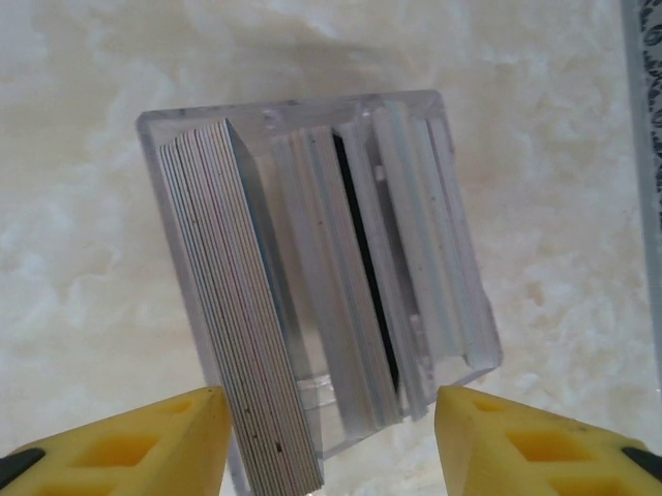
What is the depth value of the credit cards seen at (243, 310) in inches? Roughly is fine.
4 inches
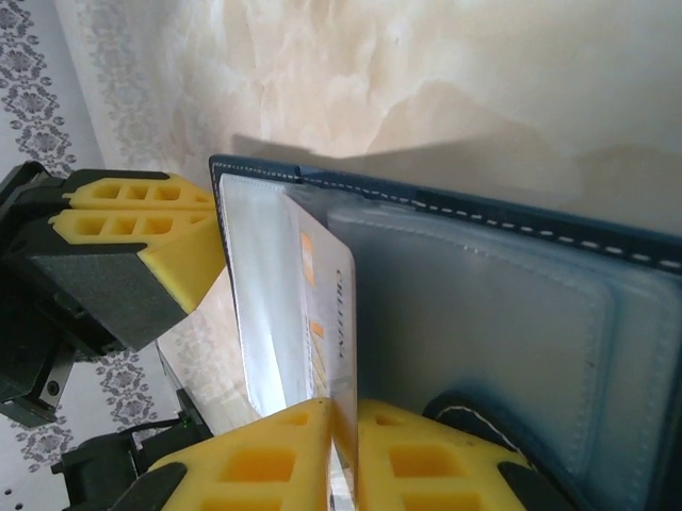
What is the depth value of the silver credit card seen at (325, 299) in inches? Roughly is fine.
4 inches
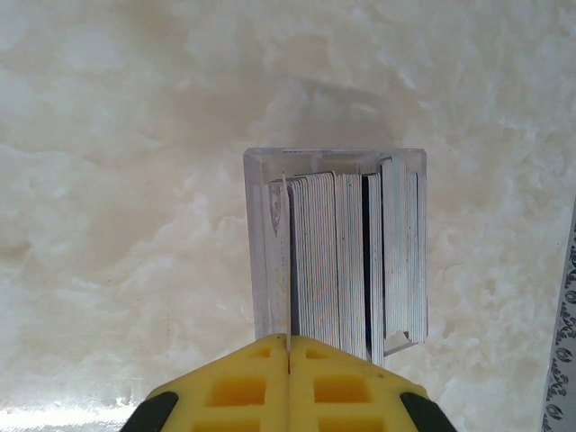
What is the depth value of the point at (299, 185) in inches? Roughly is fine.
5 inches
